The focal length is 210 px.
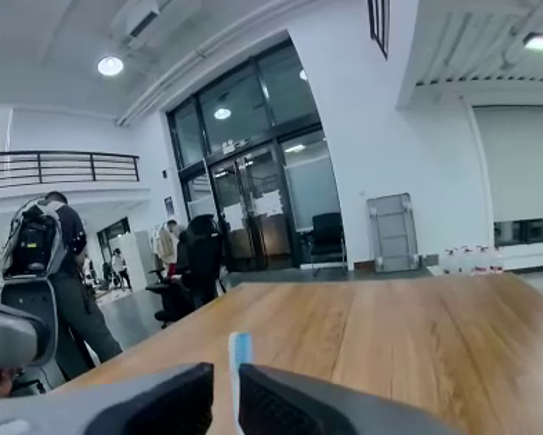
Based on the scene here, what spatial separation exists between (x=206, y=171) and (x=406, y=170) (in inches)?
155.96

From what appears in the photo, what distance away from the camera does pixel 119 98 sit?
4.897 m

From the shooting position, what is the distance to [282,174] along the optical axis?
4214 mm

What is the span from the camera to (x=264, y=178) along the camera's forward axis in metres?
4.374

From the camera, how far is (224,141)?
15.561 feet

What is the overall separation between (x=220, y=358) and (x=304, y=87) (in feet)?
15.099

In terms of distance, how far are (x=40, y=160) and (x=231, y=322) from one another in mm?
5584

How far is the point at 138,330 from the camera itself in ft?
6.607

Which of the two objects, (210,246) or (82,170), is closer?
(210,246)

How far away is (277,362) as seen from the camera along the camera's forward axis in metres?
0.325

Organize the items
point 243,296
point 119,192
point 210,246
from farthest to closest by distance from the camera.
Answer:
point 119,192, point 210,246, point 243,296

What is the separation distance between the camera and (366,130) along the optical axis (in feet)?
10.869

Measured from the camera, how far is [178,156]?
5223mm

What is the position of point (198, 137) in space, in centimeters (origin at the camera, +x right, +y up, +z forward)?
(-174.9, 207.3, 500.5)

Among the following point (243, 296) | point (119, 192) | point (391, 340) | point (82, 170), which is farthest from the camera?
point (119, 192)

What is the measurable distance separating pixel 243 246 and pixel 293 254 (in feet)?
3.869

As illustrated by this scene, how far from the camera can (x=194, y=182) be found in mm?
5134

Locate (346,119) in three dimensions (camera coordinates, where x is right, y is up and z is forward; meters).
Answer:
(1.249, 1.621, 3.431)

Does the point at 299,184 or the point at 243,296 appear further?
the point at 299,184

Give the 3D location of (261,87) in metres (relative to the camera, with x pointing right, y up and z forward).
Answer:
(-0.108, 2.747, 4.249)

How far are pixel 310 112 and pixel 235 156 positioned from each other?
1754 mm

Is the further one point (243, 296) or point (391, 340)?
point (243, 296)

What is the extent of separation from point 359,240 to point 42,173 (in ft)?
21.182
